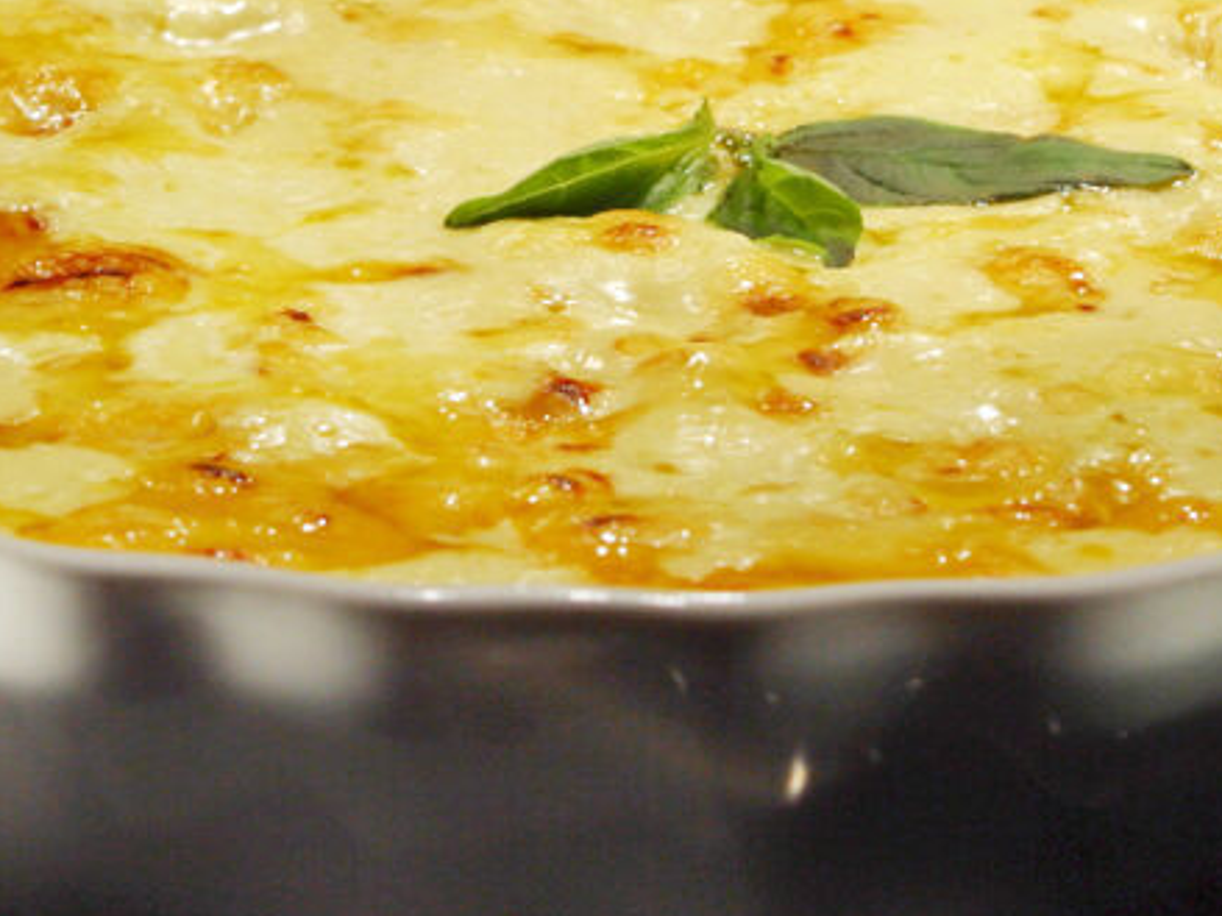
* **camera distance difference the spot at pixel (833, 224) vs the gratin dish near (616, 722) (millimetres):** 90
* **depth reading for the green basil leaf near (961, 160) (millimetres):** 510
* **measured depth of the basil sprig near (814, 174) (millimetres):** 511
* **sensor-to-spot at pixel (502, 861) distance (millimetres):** 415
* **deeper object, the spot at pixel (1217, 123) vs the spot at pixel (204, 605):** spot at pixel (1217, 123)
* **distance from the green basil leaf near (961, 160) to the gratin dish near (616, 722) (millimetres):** 119
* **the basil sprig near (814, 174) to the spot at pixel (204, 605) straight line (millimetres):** 122
